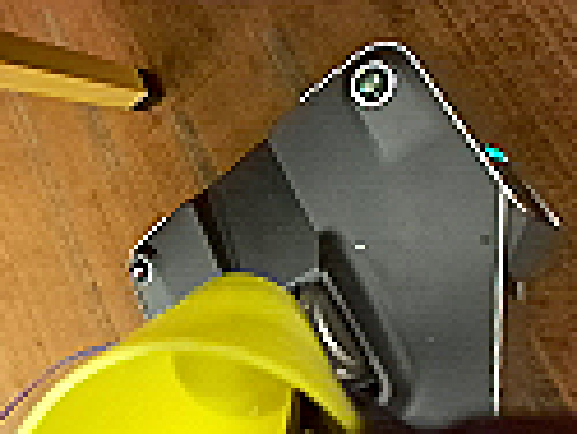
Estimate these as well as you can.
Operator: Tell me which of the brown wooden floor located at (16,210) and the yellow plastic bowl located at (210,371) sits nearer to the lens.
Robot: the yellow plastic bowl
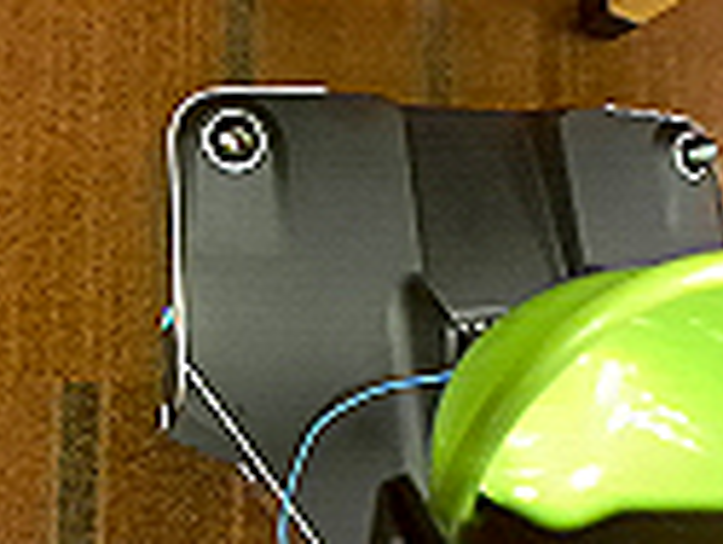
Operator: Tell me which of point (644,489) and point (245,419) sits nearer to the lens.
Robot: point (644,489)
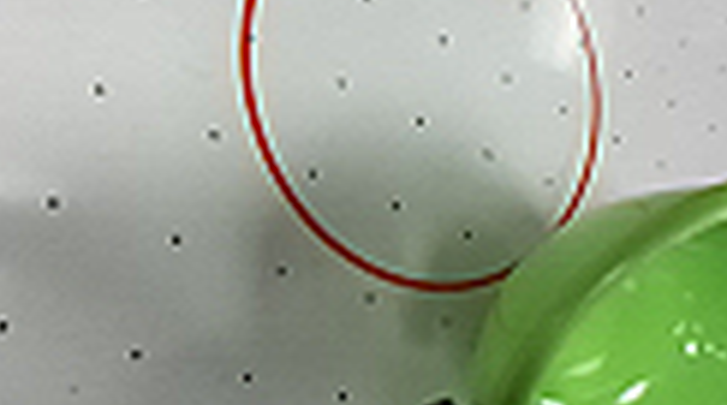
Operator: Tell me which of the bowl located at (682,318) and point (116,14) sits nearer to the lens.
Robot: point (116,14)
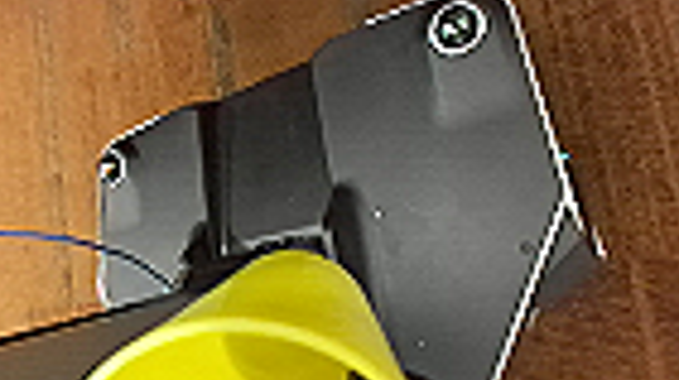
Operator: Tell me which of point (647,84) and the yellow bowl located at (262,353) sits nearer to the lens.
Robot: the yellow bowl located at (262,353)
